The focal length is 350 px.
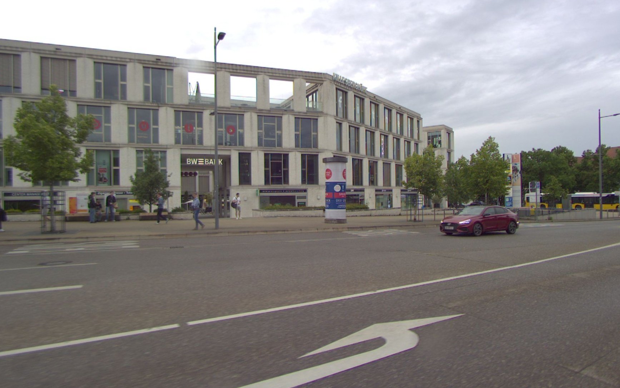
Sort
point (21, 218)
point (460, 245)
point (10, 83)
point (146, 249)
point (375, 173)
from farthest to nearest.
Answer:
point (375, 173) → point (10, 83) → point (21, 218) → point (460, 245) → point (146, 249)

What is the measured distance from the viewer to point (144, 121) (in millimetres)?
33863

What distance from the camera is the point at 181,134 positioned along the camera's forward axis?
115 feet

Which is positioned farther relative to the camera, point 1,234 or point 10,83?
point 10,83

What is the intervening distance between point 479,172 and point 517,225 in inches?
431

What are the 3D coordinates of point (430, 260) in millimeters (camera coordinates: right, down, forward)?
(2865, 1516, 8463)

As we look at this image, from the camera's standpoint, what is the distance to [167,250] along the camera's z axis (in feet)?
35.7

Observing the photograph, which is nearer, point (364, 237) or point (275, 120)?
point (364, 237)

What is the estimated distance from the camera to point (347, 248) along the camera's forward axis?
432 inches

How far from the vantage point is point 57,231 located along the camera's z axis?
49.0 ft

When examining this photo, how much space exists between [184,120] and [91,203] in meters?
16.4

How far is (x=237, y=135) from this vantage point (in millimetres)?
37071

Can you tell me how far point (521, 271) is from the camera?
23.3 ft

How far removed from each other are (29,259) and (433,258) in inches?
412

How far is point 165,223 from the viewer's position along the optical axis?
1868 cm

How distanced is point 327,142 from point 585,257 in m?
32.6

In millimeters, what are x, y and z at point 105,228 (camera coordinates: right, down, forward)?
(-9517, 1557, 16112)

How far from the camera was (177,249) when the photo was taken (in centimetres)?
1119

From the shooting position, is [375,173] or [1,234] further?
[375,173]

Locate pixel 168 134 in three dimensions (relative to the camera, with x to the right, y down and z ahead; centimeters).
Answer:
(-1402, -565, 3442)

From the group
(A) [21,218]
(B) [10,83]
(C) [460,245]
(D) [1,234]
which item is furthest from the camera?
(B) [10,83]

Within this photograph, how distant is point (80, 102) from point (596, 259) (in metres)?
37.9

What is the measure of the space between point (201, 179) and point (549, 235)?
71700 millimetres
